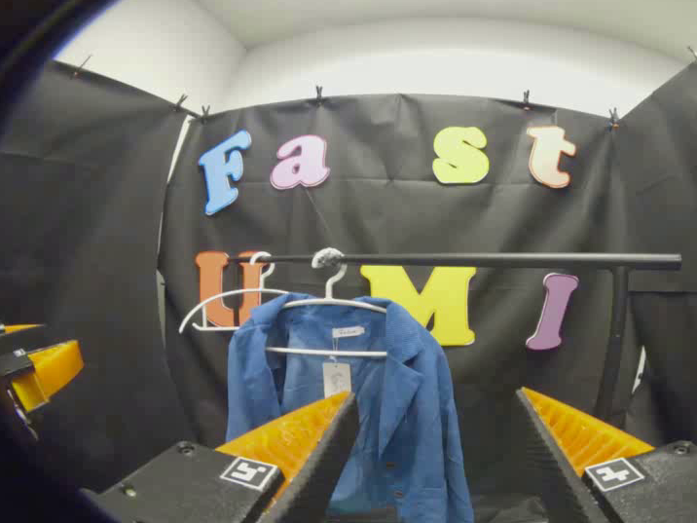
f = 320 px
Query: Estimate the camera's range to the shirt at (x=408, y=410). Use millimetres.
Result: 448 millimetres
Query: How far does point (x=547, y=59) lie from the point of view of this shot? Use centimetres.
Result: 98.0 centimetres
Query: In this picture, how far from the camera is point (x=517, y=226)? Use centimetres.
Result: 89.9 centimetres
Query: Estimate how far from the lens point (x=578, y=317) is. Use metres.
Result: 0.794 metres
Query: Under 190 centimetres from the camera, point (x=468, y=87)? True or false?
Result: true
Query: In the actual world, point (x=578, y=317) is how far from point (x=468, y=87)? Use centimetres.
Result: 111.7 centimetres
